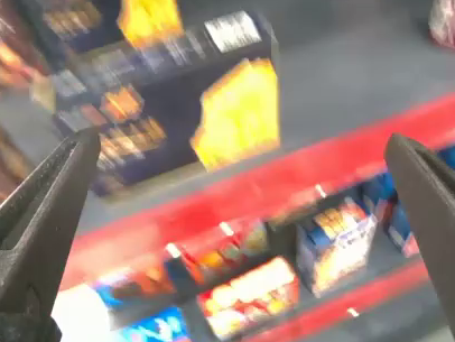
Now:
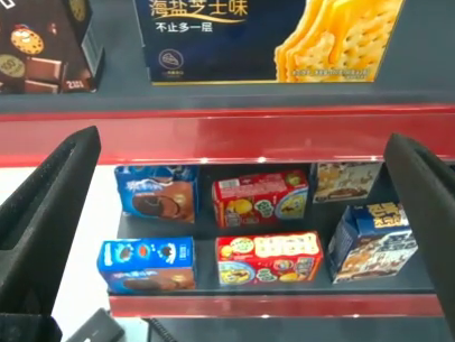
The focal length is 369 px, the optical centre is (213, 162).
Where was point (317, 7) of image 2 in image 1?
[211, 103]
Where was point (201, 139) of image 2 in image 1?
[160, 229]
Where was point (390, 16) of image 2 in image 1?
[270, 94]
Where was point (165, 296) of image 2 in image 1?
out of view
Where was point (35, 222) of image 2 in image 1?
on the gripper
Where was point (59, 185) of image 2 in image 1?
on the gripper
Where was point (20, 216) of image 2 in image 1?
on the gripper
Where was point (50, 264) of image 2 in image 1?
on the gripper
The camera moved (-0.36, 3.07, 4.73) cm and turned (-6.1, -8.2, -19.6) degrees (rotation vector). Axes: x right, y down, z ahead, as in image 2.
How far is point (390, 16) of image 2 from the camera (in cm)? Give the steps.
Match in image 1: (270, 94)
Lens distortion: small
Corrected for the turn = (270, 94) rotated by (6.1, 8.2, 19.6) degrees = (355, 84)
Shift in y = 84 − 16 = 68 px
Pixels from centre = 84 − 162 = -78 px
Depth = (focal length × move down − pixels from centre × move ahead) / shift = (369 × 3.07 − (-78) × 4.73) / 68 = (1132.83 − (-368.94)) / 68 = 1501.77 / 68 = 22.1 cm
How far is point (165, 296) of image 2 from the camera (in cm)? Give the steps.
Match in image 1: out of view, so can't triangulate
Depth ≈ 51.3 cm
